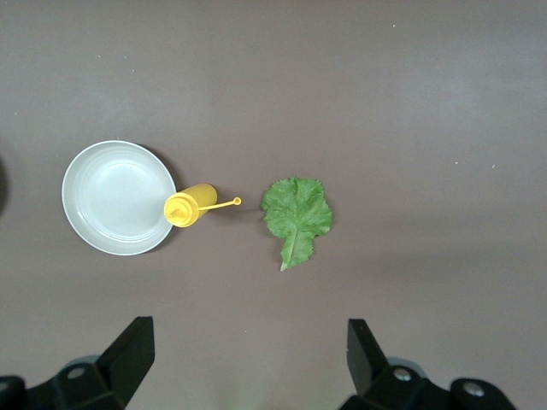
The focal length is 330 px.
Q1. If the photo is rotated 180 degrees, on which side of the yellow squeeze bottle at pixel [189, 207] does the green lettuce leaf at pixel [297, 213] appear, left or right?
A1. left

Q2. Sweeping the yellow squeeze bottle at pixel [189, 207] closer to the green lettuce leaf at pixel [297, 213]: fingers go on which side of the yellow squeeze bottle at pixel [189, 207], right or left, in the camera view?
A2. left

